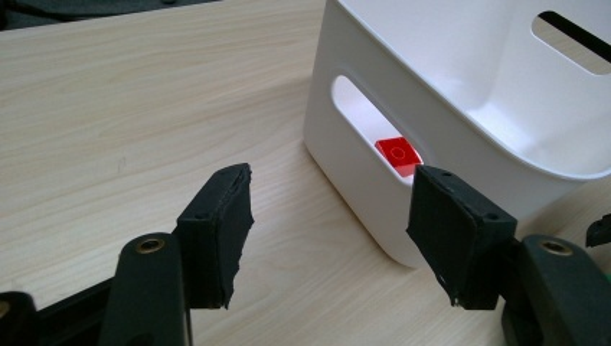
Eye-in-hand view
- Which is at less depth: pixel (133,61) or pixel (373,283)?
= pixel (373,283)
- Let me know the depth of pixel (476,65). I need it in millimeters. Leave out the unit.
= 362
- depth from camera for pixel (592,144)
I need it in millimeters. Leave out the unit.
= 286
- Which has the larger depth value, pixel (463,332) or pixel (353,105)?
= pixel (353,105)
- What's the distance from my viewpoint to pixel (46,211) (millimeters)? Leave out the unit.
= 229
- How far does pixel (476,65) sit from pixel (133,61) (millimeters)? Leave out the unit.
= 383
